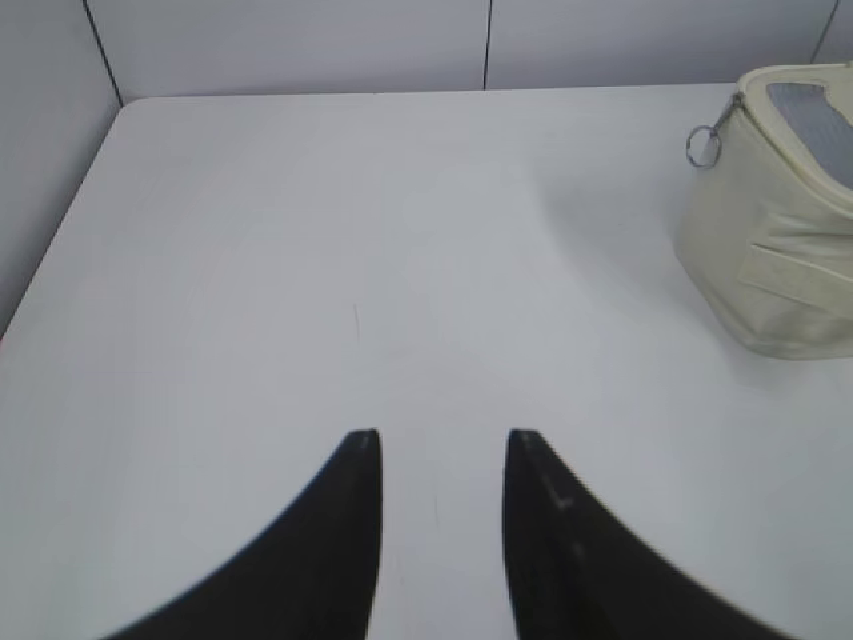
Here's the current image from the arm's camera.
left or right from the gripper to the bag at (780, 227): right
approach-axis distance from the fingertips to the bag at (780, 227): 28 centimetres
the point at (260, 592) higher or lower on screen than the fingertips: lower
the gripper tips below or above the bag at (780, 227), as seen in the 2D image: below
